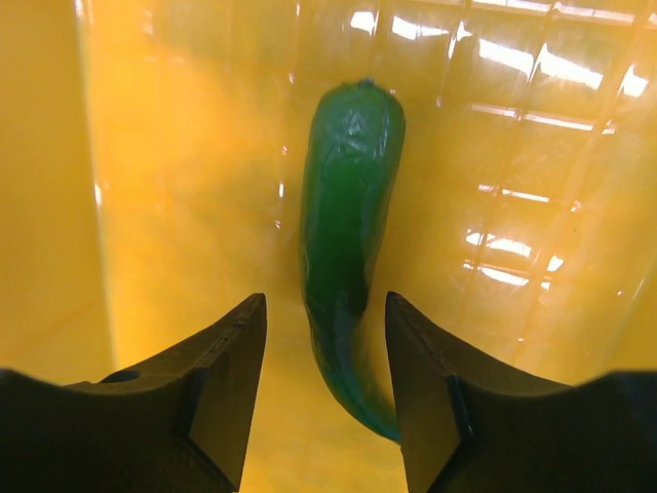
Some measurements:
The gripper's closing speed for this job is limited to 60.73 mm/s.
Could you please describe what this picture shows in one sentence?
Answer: A curved, glossy green pepper-like object lies on a shiny yellow surface, with two dark gripper fingers reaching in from the bottom of the view.
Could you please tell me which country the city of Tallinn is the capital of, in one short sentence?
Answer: Tallinn is the capital of Estonia.
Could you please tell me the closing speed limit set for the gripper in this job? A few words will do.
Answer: 60.73 mm/s
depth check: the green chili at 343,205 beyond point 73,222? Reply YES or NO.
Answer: NO
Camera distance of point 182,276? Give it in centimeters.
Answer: about 18.3 centimeters
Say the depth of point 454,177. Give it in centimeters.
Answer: about 14.2 centimeters
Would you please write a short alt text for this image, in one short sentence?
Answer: A robot gripper hovers over a green chili-shaped item in a yellow bin.
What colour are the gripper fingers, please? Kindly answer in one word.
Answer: Black
